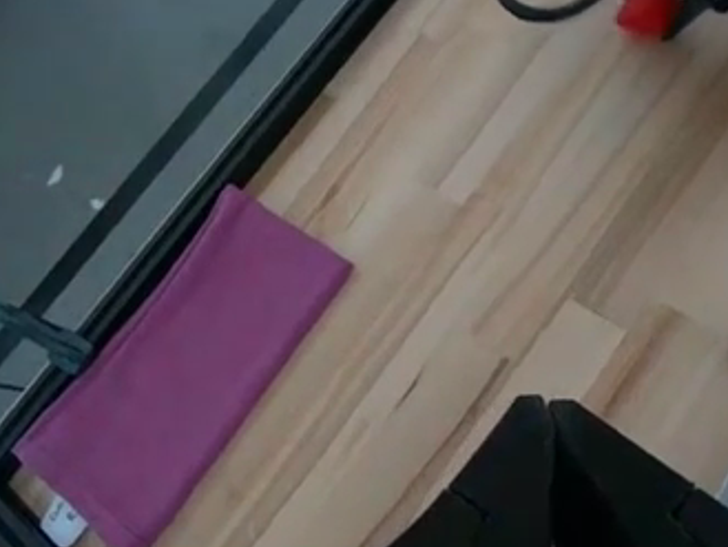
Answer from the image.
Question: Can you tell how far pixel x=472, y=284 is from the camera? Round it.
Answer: 45 centimetres

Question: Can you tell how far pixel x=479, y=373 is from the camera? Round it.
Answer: 42 centimetres

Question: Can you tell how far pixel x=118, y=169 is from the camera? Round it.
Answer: 187 centimetres

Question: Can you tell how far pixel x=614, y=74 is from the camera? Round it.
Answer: 47 centimetres

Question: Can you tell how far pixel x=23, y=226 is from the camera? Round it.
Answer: 190 centimetres

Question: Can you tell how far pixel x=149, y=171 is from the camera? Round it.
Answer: 183 centimetres

